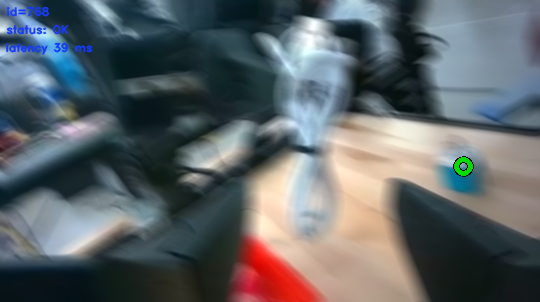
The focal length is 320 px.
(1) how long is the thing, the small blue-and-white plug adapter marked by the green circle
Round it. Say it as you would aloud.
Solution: Six centimetres.
